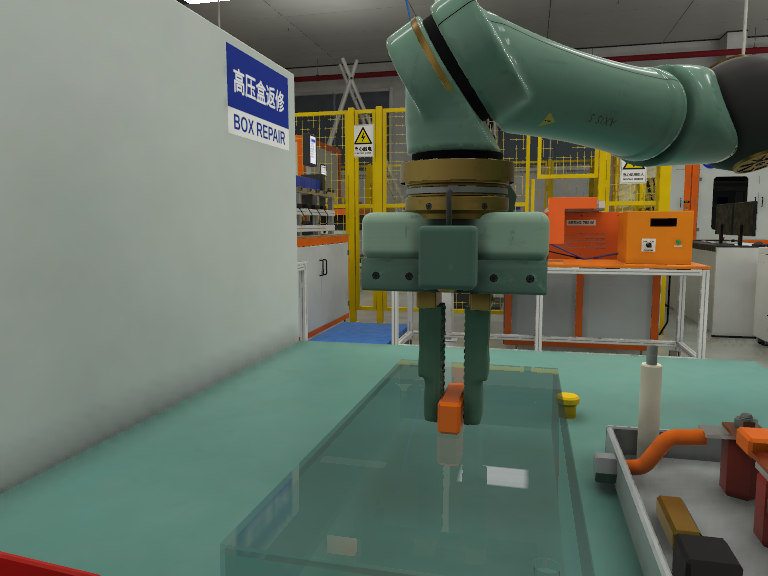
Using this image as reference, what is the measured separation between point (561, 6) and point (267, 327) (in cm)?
1171.2

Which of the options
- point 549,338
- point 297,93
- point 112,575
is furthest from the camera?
point 297,93

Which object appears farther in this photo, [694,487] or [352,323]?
[352,323]

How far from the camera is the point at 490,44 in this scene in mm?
322

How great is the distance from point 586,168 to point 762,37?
4.340 m

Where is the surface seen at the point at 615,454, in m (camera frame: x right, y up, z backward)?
(0.173, -0.125, -0.449)

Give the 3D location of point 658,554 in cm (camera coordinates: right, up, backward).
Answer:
(14.1, -13.7, -30.7)

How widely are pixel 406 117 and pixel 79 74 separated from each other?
324 millimetres

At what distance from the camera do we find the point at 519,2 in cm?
1064.7

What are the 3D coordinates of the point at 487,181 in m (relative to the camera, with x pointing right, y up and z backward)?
(0.060, 0.061, -0.344)

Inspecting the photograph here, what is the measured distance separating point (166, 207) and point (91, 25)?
0.611 feet

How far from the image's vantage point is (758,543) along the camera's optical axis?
36.1 cm

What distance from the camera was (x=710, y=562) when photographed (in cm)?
29.9

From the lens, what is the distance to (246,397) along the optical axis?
0.685 meters

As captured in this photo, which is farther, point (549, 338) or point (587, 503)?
point (549, 338)

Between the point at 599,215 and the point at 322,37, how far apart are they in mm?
9993

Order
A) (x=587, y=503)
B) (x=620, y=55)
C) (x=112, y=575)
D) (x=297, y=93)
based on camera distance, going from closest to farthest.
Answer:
(x=112, y=575), (x=587, y=503), (x=620, y=55), (x=297, y=93)

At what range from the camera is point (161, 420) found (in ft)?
1.985

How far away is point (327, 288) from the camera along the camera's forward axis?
494.8cm

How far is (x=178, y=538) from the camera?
378mm

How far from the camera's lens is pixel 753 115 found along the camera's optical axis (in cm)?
46.1

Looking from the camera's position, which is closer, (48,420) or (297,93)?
(48,420)

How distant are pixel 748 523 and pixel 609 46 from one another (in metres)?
14.795
